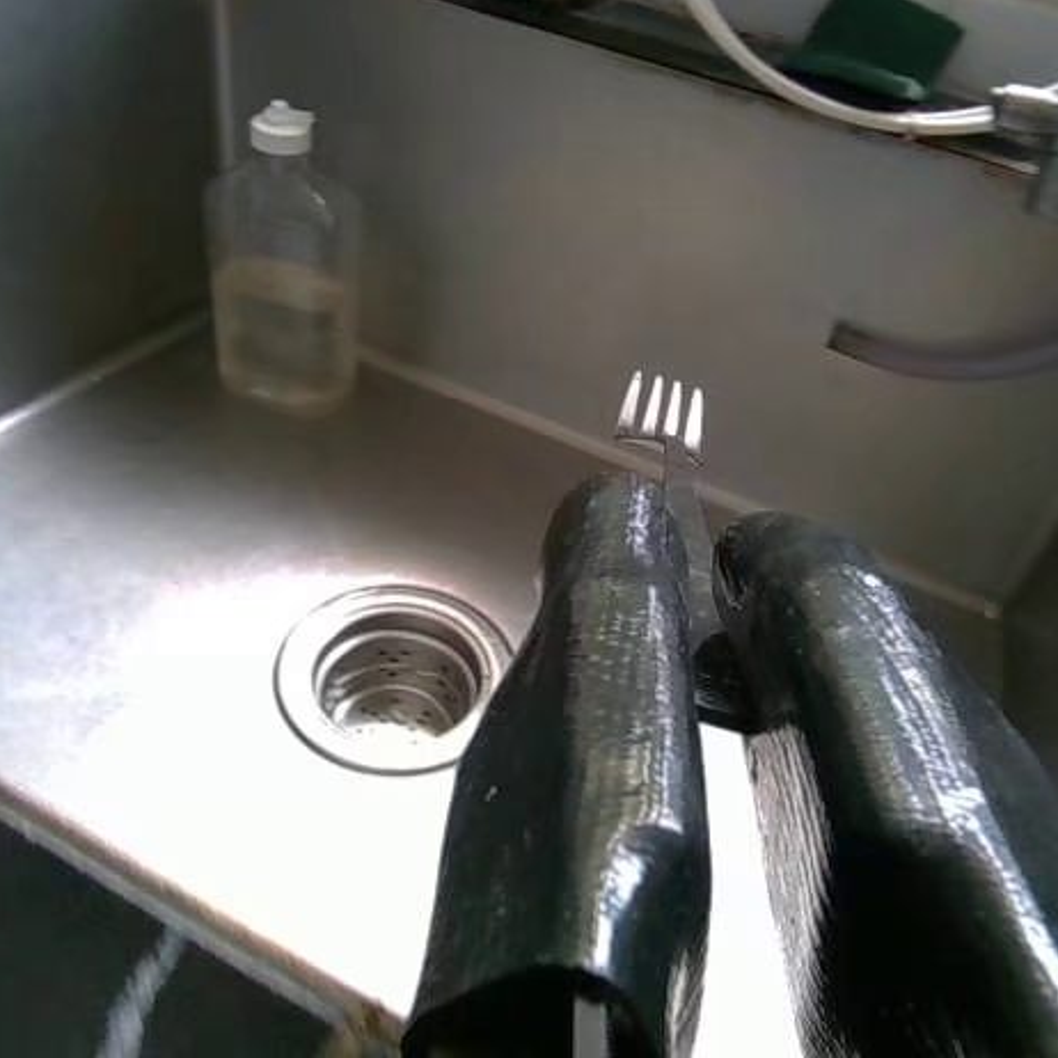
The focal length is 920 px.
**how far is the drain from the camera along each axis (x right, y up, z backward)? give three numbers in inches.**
-3.3, -3.3, -17.2

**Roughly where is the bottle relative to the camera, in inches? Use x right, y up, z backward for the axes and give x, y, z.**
-5.8, 5.6, -18.8

